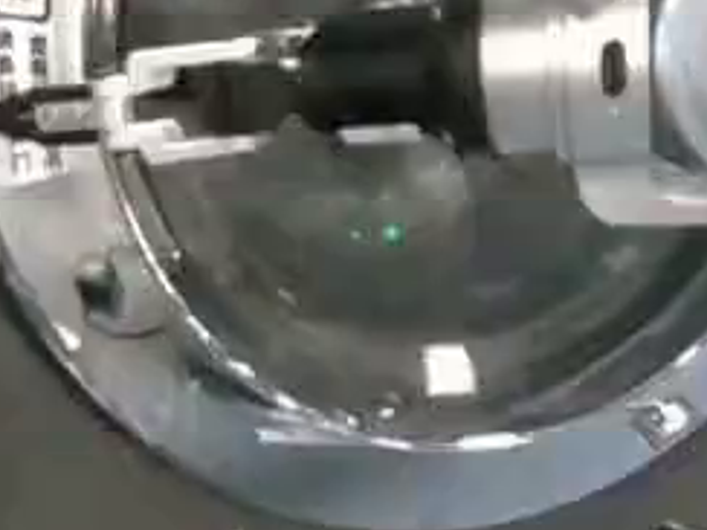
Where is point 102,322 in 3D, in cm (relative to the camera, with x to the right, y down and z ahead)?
(-12.2, 2.9, 47.6)

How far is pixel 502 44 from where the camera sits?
33.6 centimetres

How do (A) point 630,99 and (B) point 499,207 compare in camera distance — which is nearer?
(A) point 630,99

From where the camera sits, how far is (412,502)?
53.8cm

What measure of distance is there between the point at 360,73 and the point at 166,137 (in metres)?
0.073

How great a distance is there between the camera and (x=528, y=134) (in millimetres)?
344

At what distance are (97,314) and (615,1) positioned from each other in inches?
11.26

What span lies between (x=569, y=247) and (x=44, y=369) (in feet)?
1.031

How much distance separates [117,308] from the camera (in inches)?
18.78

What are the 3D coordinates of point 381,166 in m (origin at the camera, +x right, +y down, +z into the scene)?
(0.017, -0.056, 0.551)

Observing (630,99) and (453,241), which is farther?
(453,241)

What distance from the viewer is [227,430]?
1.655 ft

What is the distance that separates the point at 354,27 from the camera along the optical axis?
35.6 centimetres

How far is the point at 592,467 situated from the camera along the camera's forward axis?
0.565 meters

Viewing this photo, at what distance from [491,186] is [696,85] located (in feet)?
0.855

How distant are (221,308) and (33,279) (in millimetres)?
95

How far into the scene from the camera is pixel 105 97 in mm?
336

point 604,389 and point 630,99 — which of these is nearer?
point 630,99

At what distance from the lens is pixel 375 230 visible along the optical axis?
55.4 cm

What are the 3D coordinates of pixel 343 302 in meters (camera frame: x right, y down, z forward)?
(-0.005, 0.022, 0.556)
